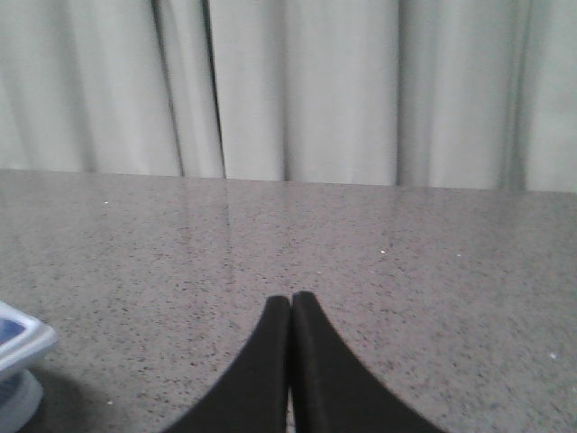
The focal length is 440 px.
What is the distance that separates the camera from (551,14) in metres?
0.520

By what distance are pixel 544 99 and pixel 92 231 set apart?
573 mm

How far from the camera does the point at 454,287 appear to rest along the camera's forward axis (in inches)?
15.06

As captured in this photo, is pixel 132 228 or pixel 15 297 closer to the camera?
pixel 15 297

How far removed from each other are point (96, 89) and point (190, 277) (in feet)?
1.465

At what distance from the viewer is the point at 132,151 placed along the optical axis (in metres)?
0.720

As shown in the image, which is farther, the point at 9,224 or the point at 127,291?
the point at 9,224

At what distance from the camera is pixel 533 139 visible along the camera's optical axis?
0.574m

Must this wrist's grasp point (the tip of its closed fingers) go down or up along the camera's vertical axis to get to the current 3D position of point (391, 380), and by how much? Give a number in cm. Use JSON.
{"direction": "down", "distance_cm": 8.0}

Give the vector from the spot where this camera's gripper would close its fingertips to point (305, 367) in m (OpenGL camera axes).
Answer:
(0.002, 0.003, 0.038)

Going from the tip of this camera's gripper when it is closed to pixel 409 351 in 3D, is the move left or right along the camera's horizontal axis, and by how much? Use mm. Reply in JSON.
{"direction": "right", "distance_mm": 82}

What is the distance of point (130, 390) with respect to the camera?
289 millimetres

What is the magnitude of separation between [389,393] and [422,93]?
1.860 ft

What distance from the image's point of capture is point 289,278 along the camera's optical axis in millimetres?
407

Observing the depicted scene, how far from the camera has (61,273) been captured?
17.09 inches

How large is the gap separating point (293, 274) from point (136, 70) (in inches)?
16.92

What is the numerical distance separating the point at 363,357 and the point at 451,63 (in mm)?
404

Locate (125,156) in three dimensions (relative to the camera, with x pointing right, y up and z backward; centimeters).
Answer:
(-27.5, 8.4, -73.3)

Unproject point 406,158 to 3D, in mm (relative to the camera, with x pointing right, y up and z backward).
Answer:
(161, 68, -621)

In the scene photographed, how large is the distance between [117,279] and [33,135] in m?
0.456

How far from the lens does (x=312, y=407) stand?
6.7cm

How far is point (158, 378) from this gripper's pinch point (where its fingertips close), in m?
0.218

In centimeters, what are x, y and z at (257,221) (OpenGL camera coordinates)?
(-4.2, -1.7, -53.4)

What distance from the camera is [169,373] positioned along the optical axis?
0.987 ft

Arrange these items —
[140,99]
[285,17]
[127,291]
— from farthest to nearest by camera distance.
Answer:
[140,99]
[285,17]
[127,291]

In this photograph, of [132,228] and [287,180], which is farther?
[287,180]

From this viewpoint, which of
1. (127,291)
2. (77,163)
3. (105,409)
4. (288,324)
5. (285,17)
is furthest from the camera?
(77,163)
